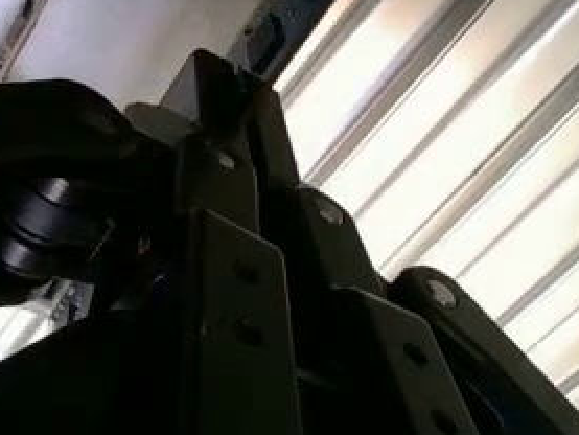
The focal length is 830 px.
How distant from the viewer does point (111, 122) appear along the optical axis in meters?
0.114

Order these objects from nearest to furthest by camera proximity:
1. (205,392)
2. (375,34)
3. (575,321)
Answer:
(205,392) < (375,34) < (575,321)

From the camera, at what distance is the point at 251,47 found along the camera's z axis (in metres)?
0.153

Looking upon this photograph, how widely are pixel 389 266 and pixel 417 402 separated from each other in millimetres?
158

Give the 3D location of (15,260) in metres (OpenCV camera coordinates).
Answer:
(-0.035, 0.006, 0.104)

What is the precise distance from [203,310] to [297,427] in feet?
0.047

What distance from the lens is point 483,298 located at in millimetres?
255

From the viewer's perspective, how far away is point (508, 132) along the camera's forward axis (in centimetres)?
22.1

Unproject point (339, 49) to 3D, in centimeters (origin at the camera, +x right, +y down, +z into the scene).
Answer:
(1.2, -4.1, 20.0)

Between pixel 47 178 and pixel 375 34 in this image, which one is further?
pixel 375 34

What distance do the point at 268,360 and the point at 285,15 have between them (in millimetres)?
84

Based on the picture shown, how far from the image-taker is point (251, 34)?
15.4 cm

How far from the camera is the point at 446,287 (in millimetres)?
125

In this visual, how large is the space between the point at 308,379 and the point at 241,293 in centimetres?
1.4

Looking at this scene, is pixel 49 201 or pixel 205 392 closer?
pixel 205 392

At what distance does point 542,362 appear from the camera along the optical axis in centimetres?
27.5

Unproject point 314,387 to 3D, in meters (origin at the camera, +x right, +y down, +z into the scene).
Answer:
(0.002, 0.018, 0.094)

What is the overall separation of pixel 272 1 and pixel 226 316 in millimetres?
86

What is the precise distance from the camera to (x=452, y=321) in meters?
0.116

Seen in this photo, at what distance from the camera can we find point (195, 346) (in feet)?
0.251

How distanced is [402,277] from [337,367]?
29 mm

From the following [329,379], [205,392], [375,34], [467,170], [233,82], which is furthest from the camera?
[467,170]

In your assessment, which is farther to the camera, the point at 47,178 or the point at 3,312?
the point at 3,312
